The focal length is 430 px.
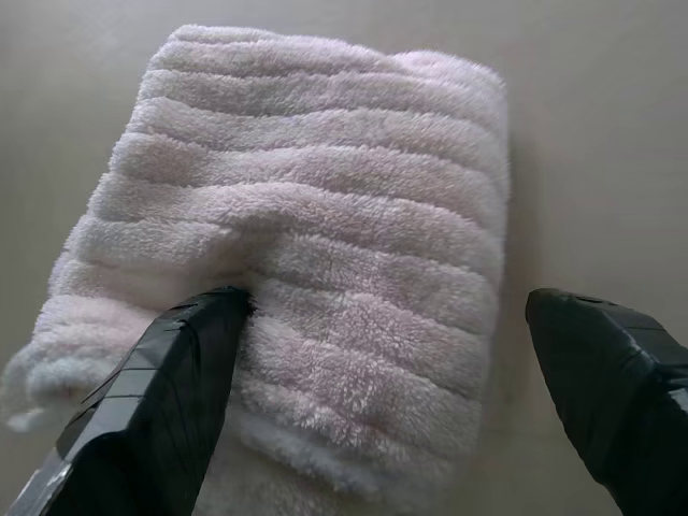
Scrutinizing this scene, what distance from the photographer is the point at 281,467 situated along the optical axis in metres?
0.081

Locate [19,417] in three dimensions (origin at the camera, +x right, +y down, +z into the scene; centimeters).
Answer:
(-7.7, 3.8, 10.0)

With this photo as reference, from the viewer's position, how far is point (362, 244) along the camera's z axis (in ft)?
0.293

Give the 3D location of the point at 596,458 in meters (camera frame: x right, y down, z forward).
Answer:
(0.043, 0.034, 0.070)

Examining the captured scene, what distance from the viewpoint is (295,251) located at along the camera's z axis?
95 mm

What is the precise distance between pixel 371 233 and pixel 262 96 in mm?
53

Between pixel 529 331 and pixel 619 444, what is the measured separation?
0.121 feet

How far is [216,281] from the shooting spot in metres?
0.098

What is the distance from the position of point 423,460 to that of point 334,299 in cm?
3.5

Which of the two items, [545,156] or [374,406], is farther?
[545,156]

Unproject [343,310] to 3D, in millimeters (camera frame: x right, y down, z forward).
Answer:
(1, 11, 89)

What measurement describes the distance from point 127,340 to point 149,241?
2.3cm

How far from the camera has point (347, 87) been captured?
0.338ft

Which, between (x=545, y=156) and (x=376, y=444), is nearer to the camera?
(x=376, y=444)

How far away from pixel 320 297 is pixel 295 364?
15mm

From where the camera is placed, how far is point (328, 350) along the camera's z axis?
3.37 inches

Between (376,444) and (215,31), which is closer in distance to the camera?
(376,444)

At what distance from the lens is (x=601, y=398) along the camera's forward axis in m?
0.069

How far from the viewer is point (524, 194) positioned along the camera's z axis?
11.4 cm

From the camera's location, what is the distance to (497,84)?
10.6 centimetres

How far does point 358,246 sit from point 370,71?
0.145ft
